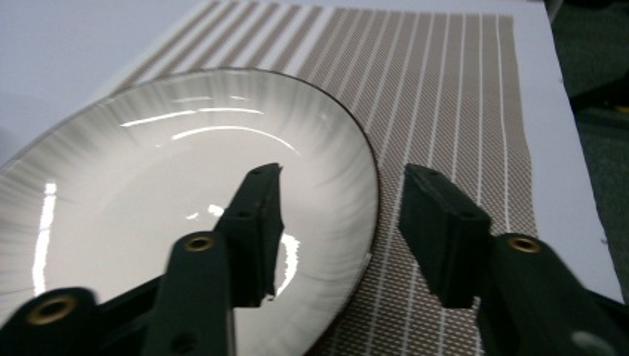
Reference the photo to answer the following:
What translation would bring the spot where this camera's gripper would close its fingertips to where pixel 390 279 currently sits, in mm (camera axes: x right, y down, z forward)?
(24, 37, 26)

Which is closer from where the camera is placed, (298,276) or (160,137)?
(298,276)

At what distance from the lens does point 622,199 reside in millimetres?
918

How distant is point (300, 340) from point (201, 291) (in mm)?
61

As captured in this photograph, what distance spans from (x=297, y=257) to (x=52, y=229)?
12.9 centimetres

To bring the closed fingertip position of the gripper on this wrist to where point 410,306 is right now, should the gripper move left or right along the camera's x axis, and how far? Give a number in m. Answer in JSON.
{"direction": "right", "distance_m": 0.030}

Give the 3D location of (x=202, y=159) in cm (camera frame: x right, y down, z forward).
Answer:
(-6.5, -1.1, 18.9)

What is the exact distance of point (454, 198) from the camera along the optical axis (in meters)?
0.078

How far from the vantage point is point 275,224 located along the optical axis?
8.5cm

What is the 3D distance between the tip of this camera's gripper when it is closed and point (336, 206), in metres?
0.047

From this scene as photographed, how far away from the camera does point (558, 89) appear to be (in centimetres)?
20.5

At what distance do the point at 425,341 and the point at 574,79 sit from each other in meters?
1.510

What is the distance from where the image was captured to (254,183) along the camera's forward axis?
8.9 centimetres

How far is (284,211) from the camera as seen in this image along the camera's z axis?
0.163 m

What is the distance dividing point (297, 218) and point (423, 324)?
0.072 m

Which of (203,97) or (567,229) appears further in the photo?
(203,97)

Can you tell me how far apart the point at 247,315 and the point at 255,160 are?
84 millimetres

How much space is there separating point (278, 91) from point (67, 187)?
0.128 metres

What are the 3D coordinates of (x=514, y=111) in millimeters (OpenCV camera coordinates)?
(122, -40, 196)

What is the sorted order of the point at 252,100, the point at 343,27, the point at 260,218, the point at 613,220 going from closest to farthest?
the point at 260,218 < the point at 252,100 < the point at 343,27 < the point at 613,220

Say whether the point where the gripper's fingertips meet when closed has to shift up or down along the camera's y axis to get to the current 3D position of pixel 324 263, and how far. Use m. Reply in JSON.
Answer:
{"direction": "down", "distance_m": 0.031}

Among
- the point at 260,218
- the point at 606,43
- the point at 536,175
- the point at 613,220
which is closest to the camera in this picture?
the point at 260,218

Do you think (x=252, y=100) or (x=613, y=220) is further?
(x=613, y=220)

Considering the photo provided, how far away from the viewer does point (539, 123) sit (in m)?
0.188

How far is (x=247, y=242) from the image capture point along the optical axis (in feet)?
0.236

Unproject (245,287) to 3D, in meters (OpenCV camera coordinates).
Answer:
(-0.016, 0.025, 0.074)

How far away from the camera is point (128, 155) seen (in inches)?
7.50
